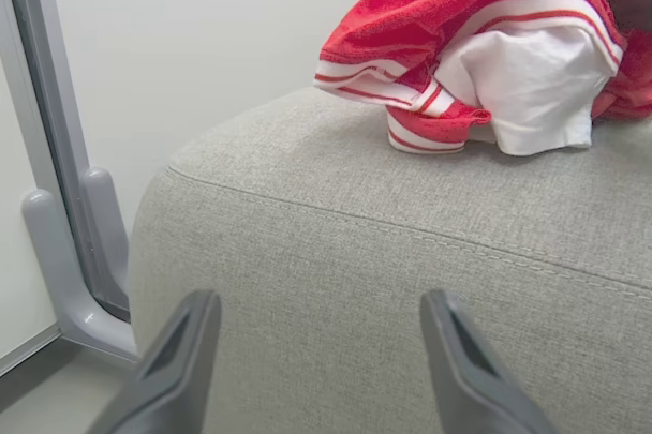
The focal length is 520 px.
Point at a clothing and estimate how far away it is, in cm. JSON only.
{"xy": [482, 44], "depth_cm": 27.8}
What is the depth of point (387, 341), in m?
0.29
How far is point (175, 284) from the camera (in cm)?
36.9
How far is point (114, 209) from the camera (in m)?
0.67
